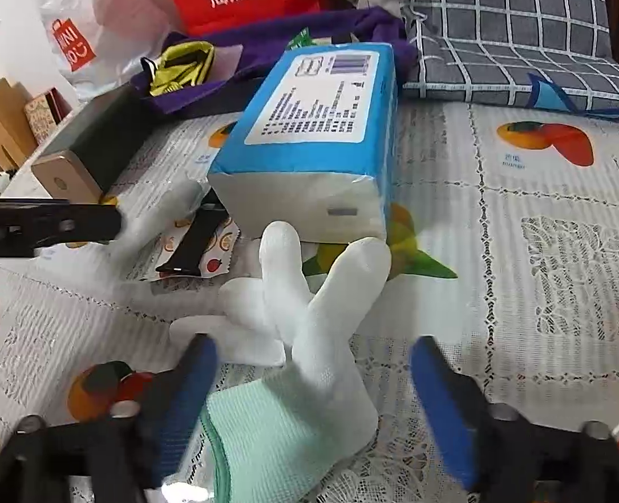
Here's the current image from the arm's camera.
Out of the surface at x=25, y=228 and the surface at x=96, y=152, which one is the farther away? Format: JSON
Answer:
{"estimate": "surface at x=96, y=152"}
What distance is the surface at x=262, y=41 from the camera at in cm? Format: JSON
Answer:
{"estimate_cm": 43.3}
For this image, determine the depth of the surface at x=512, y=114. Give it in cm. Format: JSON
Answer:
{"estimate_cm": 24.0}
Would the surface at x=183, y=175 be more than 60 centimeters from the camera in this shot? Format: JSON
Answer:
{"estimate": false}
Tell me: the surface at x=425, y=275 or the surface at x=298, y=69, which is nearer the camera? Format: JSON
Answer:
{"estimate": "surface at x=425, y=275"}
